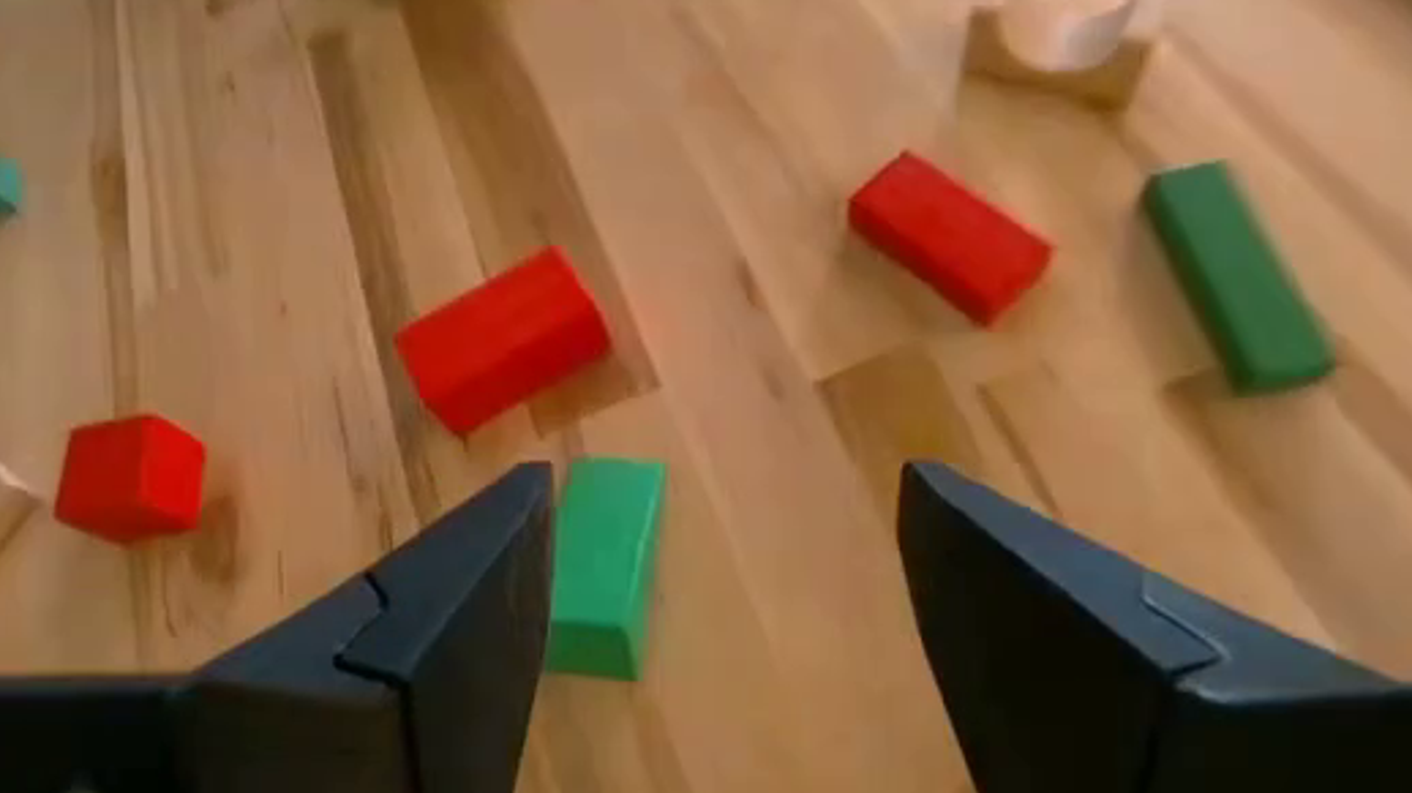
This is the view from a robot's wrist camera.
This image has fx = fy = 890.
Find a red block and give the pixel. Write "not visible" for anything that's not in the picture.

x=502, y=339

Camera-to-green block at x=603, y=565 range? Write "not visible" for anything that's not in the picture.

24.7 centimeters

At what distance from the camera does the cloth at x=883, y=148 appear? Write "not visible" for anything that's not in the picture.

not visible

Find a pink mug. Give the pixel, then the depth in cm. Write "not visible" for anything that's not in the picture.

not visible

